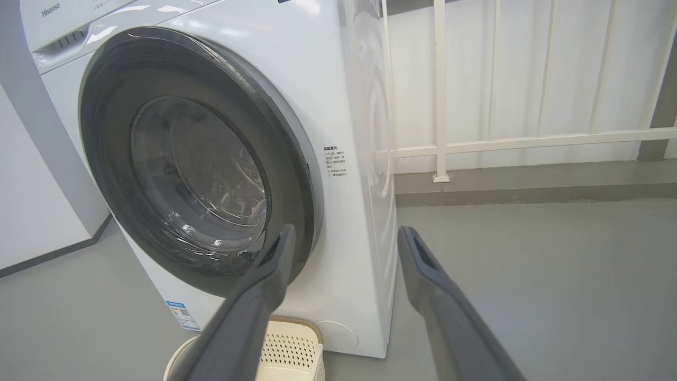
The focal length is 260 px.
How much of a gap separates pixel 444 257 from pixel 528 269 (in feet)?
0.743

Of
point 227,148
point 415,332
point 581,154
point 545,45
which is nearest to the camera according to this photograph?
point 227,148

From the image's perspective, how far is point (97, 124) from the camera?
0.428 m

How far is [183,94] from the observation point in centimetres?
37.3

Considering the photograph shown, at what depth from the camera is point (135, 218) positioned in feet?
1.656

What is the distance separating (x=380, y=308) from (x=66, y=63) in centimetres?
71.3

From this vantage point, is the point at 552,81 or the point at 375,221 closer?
the point at 375,221

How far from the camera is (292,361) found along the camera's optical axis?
54.2 cm

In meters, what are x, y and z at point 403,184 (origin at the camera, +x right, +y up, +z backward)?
(0.293, 0.023, -1.179)

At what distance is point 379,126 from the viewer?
1.756ft

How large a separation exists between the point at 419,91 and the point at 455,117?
7.40 inches

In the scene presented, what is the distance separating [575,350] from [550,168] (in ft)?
2.918

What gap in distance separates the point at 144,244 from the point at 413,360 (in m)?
0.612

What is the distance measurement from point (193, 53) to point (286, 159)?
0.571ft

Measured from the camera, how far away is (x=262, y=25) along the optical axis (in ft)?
1.056

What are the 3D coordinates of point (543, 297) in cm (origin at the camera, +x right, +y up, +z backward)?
(50.8, -26.6, -62.8)

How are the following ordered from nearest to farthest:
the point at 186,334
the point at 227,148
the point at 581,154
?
the point at 227,148, the point at 186,334, the point at 581,154

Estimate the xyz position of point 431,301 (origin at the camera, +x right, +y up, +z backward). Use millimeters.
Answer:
(25, -31, -72)

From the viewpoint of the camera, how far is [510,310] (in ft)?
2.004

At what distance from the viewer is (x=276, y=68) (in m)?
0.340

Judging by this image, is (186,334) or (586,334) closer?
(586,334)

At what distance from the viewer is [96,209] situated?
4.772ft
